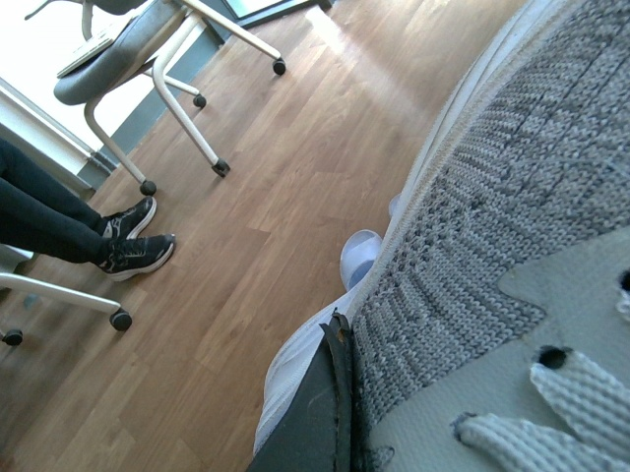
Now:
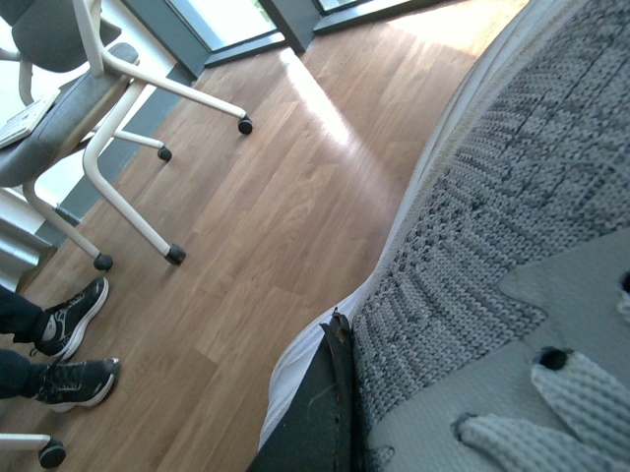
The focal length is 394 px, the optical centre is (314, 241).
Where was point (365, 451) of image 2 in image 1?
on the gripper
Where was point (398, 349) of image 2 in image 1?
on the gripper
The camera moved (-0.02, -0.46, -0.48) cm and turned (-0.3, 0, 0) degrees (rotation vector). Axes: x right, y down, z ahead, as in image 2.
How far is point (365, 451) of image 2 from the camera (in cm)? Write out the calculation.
In image 1: it moves with the camera, so can't triangulate
Depth: about 6.6 cm
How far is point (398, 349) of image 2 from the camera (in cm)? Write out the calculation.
In image 1: it moves with the camera, so can't triangulate
Depth: about 7.4 cm
